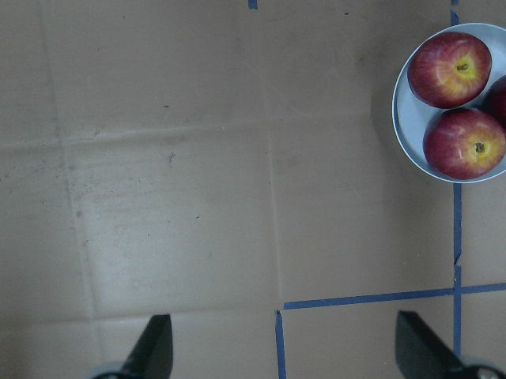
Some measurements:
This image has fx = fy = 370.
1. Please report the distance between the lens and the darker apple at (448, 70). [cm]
About 36.8 cm from the camera.
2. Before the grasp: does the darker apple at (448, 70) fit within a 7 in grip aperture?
Yep.
